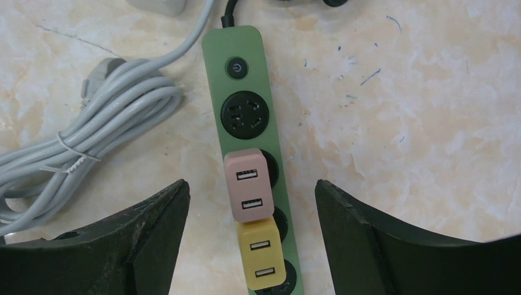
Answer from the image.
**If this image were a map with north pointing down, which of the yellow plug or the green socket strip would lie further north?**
the yellow plug

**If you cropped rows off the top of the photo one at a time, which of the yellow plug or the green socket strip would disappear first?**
the green socket strip

